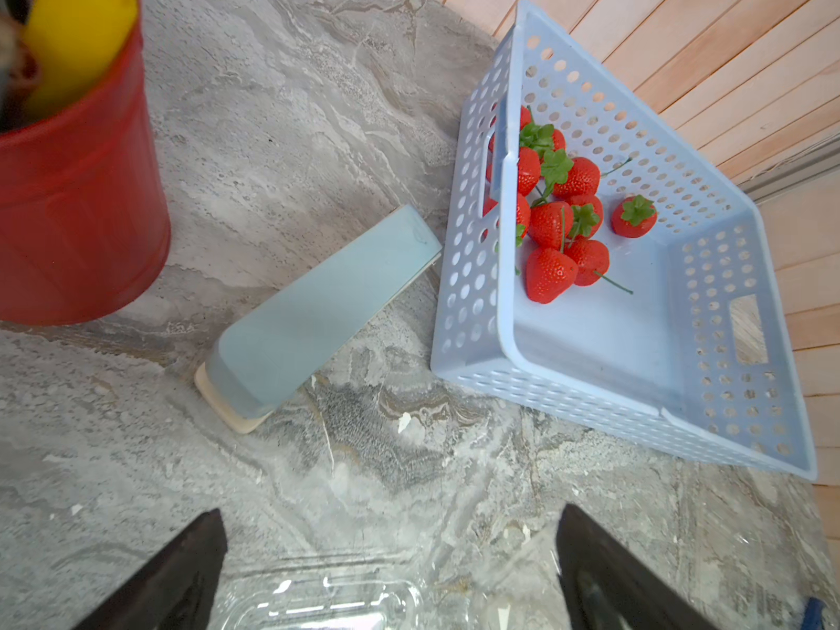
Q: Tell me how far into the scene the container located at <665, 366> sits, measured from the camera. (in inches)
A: approximately 14.2 in
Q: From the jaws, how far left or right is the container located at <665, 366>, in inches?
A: right 11.2 in
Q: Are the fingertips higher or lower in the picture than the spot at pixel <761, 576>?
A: higher
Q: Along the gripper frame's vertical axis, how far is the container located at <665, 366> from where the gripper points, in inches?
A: down 4.4 in
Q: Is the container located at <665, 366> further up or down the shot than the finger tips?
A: up
